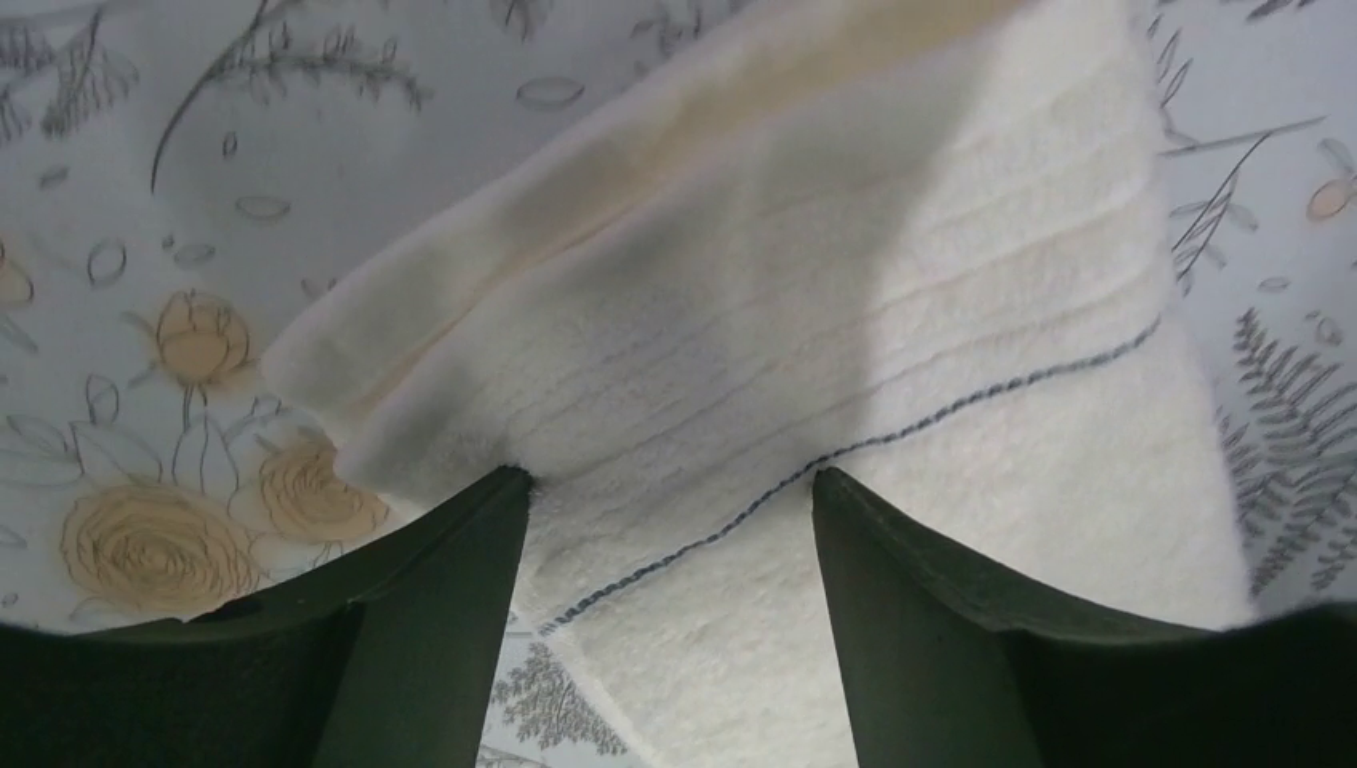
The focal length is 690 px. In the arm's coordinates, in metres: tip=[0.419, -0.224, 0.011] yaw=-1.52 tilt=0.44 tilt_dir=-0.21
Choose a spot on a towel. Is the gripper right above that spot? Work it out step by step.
Towel: at (816, 268)
Where the gripper would land: (667, 468)
Error right in the image ≈ 0.030 m
Error up in the image ≈ 0.045 m
Image right, in the arm's axes = (cos(yaw), sin(yaw)) = (cos(-1.52), sin(-1.52)) = (0.051, -0.999)
Image up, in the arm's axes = (-sin(yaw), cos(yaw)) = (0.999, 0.051)
Move = error right · image right + error up · image up = 0.030 · (0.051, -0.999) + 0.045 · (0.999, 0.051) = (0.046, -0.028) m
Target = tip + move = (0.419, -0.224) + (0.046, -0.028) = (0.465, -0.252) m
Length of the move = √(0.046² + (-0.028)²) = 0.054 m
Lined up (within 0.02 m)? 0.054 ≥ 0.02, so no
